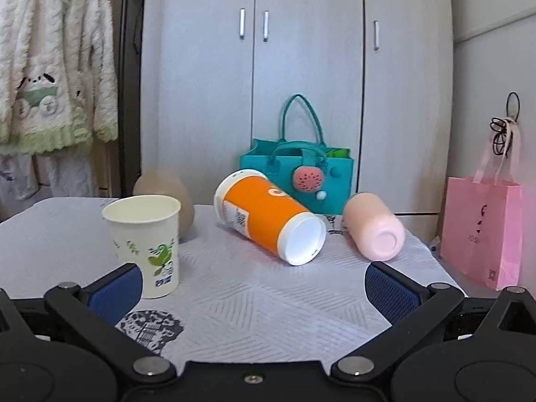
**Suppose the fingers open to 1 inch. Is the orange cup at (249, 204) too wide to slip between them? (yes/no)**
Yes

**Which is it in the photo: is the teal bag at (280, 158) to the left or to the right of the white paper cup at (143, 223)?**
Right

**Which side is the white paper cup at (143, 223) on compared to the orange cup at (249, 204) in the image, right or left?**
Left

**Is the orange cup at (249, 204) closer to the camera than the teal bag at (280, 158)? Answer closer if so, farther if not.**
Closer

**If someone dragged the orange cup at (249, 204) to the white paper cup at (143, 223), would that drag bring the object closer to the camera or farther from it?**
Closer

